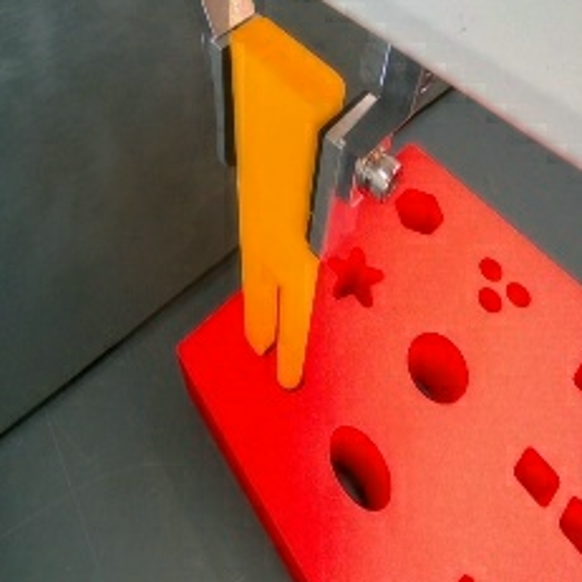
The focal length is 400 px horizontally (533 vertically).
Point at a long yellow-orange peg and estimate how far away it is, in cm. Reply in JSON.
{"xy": [283, 94], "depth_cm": 11.2}
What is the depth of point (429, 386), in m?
0.268
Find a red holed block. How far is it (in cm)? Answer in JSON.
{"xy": [434, 434], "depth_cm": 21.6}
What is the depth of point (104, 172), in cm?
28.1
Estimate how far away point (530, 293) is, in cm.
25.7
